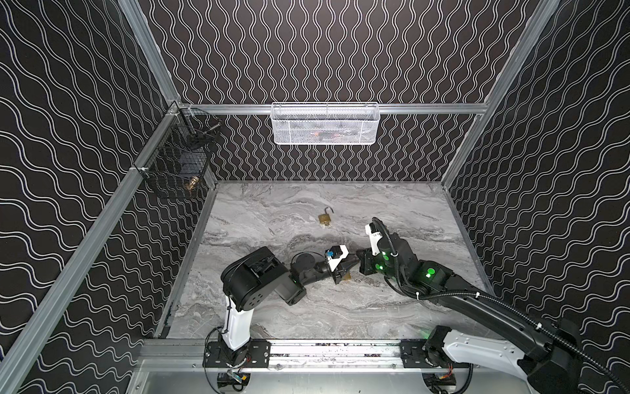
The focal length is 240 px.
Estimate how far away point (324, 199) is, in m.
1.16
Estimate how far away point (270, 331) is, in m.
0.81
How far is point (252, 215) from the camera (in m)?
1.10
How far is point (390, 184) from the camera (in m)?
1.23
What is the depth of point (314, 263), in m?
0.71
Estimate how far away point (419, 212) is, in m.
1.12
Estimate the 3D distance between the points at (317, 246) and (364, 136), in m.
0.47
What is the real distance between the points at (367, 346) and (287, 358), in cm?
25.8
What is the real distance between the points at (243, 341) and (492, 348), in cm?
58.7
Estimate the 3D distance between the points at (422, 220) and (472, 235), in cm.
22.1
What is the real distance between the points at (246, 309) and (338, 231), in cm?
60.4
